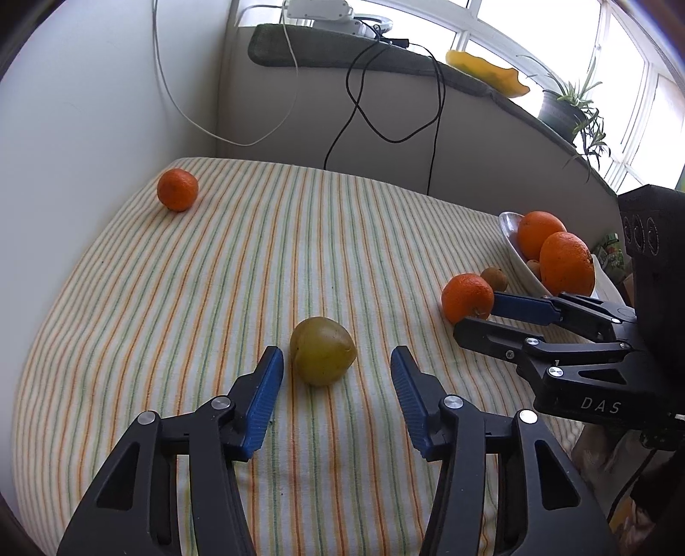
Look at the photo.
**With x increasing rightward in the image, would sorting the list [the smooth green fruit at (322, 348), the small brown fruit at (493, 275)] by ascending x leave it unchanged? Format: JSON**
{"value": "yes"}

**Counting objects from the left edge of the photo, would the small brown fruit at (493, 275) be counted before the smooth green fruit at (322, 348)? Format: JSON**
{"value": "no"}

**If a photographer sorted just the smooth green fruit at (322, 348) and the small brown fruit at (493, 275) into near and far layers, would the small brown fruit at (493, 275) go in the background or the foreground? Format: JSON**
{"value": "the background"}

